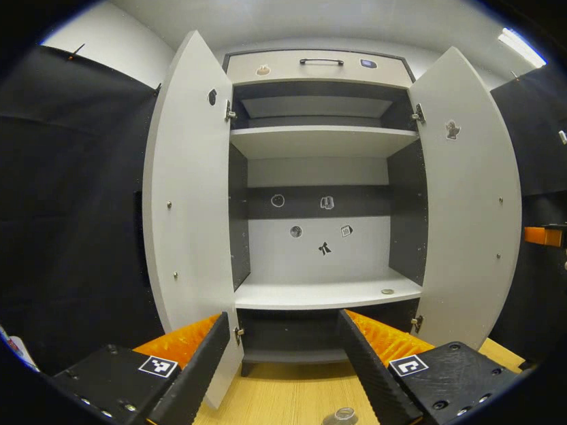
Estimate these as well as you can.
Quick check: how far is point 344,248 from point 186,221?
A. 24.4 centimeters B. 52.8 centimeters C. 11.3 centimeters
B
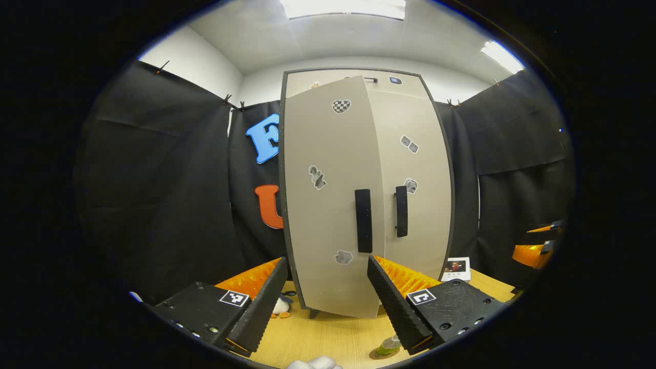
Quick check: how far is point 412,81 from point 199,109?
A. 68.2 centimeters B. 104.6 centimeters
B
